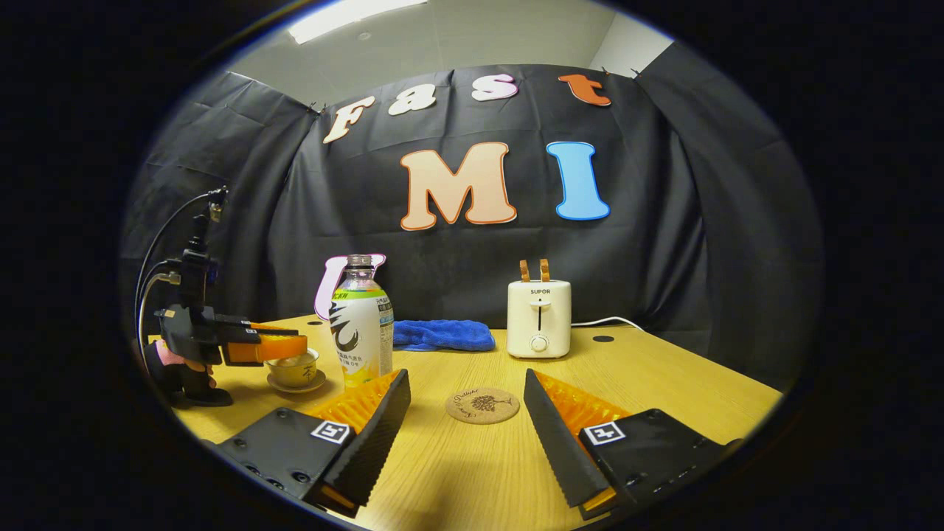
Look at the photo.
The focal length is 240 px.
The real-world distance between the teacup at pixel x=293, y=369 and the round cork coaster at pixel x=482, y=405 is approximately 246 millimeters.
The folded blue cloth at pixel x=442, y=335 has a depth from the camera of 536 millimeters.
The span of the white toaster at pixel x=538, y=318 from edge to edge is 122 millimeters.
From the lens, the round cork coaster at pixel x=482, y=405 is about 257 millimeters away.
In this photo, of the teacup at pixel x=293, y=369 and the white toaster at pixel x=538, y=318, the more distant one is the white toaster.
